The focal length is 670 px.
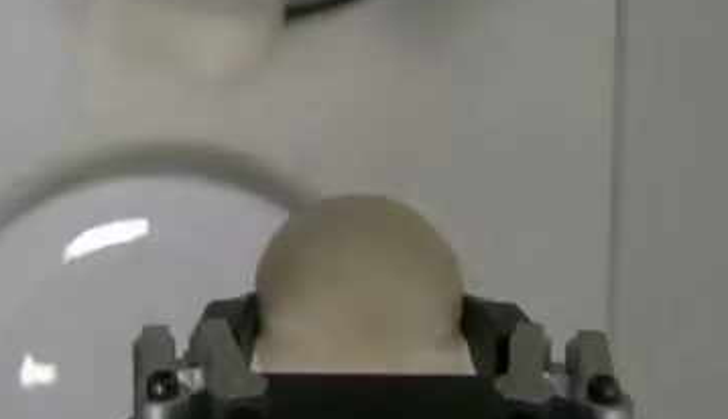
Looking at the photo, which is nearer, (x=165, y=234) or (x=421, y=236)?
(x=421, y=236)

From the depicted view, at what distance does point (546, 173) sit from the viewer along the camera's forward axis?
0.544 m

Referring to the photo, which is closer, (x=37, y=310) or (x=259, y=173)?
(x=37, y=310)

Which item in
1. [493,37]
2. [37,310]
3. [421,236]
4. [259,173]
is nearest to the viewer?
[421,236]

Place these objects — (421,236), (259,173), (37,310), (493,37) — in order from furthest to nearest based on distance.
(493,37) → (259,173) → (37,310) → (421,236)

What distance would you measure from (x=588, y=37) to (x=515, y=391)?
1.511ft

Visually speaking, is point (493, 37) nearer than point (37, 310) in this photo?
No

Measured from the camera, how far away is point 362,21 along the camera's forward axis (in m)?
0.499

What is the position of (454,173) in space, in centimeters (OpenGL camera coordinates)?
(6.9, 2.9, -52.2)

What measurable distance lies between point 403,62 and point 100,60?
22.2cm

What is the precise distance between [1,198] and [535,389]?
39.1 centimetres

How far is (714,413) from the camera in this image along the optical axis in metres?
0.584

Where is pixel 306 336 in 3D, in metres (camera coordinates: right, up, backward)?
(-0.019, -0.040, -0.218)

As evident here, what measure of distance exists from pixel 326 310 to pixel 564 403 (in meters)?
0.081

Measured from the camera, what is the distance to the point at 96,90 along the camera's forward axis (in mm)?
445

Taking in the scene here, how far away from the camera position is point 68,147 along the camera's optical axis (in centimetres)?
44.1

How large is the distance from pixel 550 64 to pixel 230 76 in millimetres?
260

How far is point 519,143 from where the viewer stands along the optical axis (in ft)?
1.763

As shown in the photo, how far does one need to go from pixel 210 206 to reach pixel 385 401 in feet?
1.044

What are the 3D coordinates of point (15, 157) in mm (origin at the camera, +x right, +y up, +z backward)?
(-234, 35, -431)

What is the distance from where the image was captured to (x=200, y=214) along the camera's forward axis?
17.82 inches

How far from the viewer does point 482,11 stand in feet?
1.730

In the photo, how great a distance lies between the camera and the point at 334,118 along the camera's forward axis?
0.494 meters
